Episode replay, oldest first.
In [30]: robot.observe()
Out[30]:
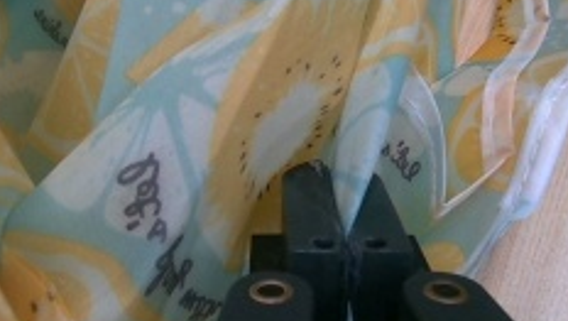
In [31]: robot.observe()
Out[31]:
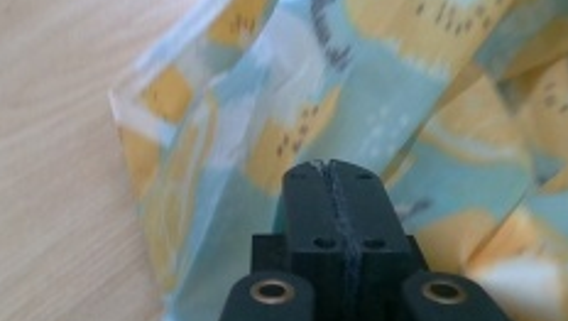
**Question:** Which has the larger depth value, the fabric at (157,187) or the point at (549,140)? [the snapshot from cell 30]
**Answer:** The point at (549,140).

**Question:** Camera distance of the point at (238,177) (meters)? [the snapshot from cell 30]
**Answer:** 0.098 meters.

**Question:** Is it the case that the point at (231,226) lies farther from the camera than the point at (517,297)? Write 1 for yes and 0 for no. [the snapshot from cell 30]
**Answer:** 0

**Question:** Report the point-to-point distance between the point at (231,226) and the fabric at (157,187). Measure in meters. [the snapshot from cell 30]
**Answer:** 0.020 meters.

